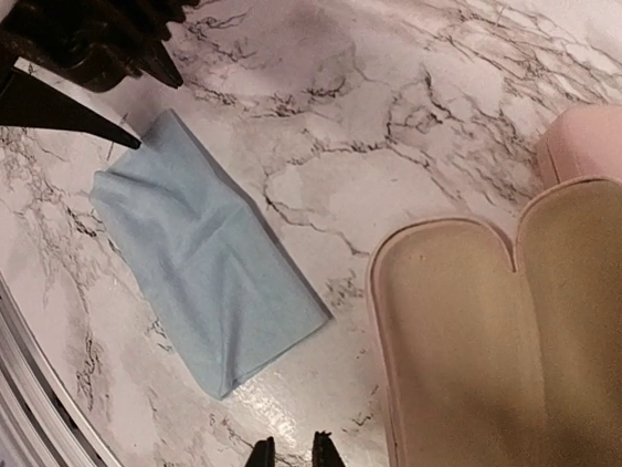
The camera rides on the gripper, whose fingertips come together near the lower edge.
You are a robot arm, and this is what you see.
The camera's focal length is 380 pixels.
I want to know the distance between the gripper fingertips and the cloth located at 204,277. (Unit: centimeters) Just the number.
9.8

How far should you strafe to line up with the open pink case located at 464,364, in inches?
right: 2.6

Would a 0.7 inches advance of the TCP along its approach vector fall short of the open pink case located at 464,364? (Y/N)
Y.

